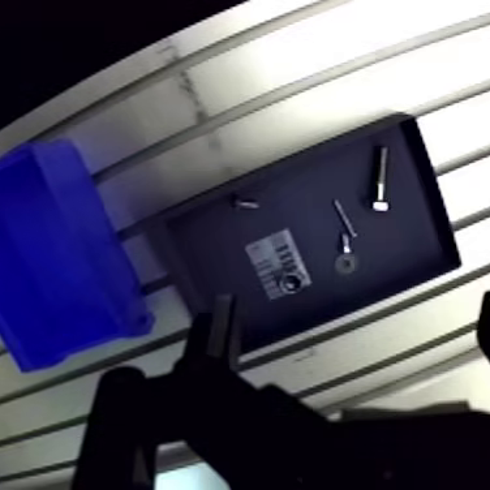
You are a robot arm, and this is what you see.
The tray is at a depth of 38.4 cm.
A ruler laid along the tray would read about 20.8 cm.
